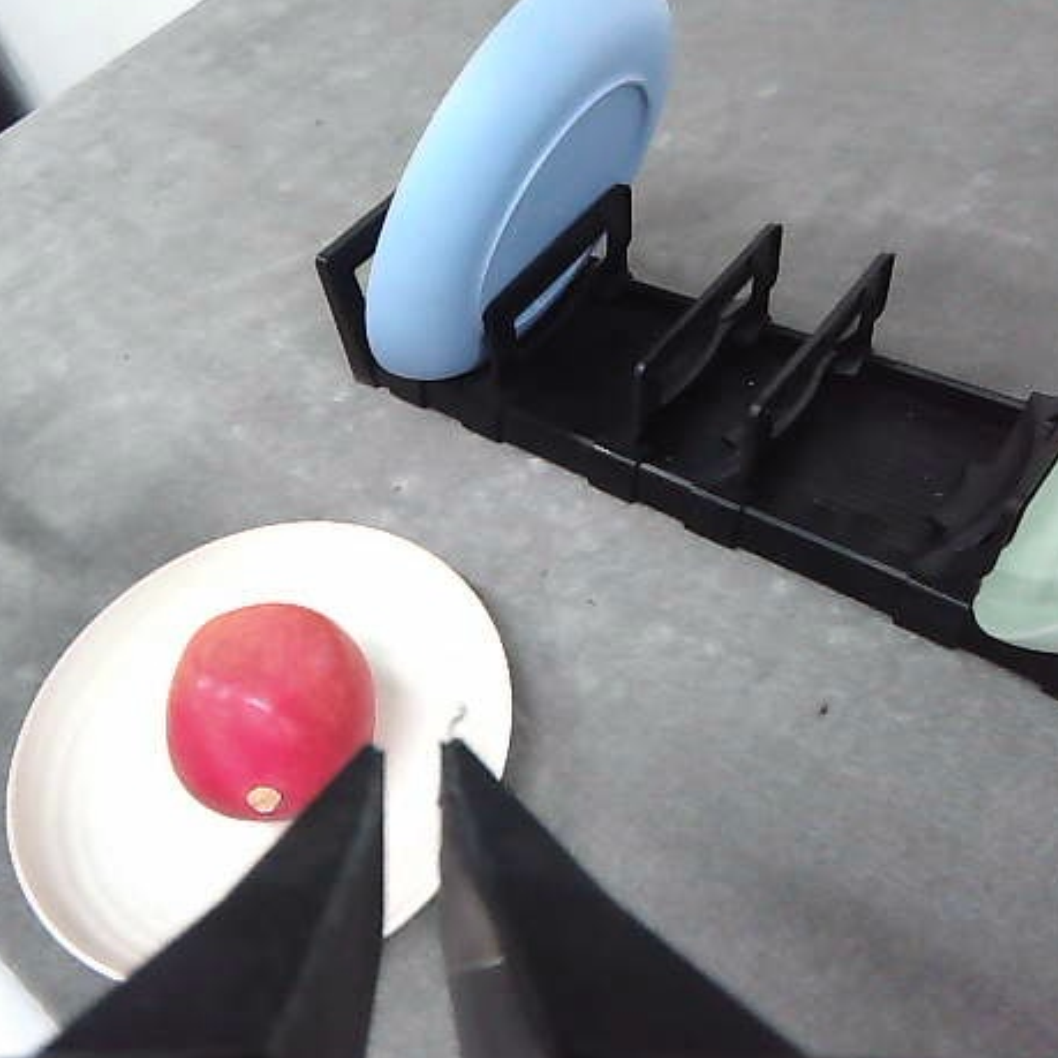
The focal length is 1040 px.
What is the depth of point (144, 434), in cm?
57.1
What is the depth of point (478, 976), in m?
0.092
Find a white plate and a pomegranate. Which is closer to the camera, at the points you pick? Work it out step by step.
White plate: pixel (121, 856), depth ≈ 39.8 cm
Pomegranate: pixel (275, 683), depth ≈ 35.6 cm
Compare the depths: 35.6 < 39.8
Answer: pomegranate
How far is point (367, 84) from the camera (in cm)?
76.9
